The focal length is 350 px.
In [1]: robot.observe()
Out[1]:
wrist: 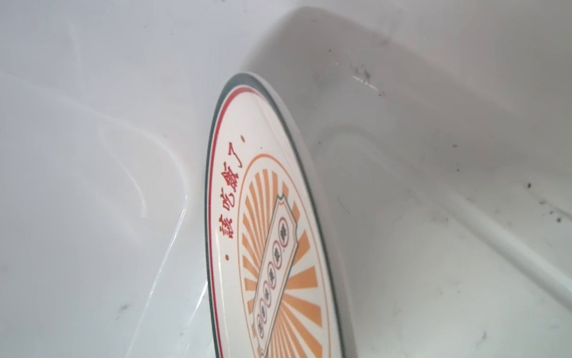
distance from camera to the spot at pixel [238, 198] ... 19.5 centimeters
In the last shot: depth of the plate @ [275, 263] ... 17.1 centimeters
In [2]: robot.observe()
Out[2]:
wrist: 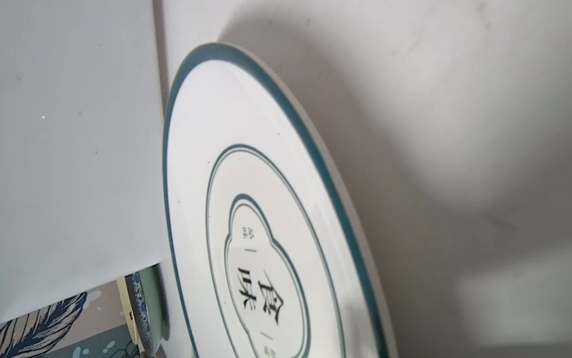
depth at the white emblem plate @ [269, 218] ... 13.2 centimeters
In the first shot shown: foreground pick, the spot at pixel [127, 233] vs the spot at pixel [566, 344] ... the spot at pixel [566, 344]
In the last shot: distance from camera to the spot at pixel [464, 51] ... 6.1 centimeters
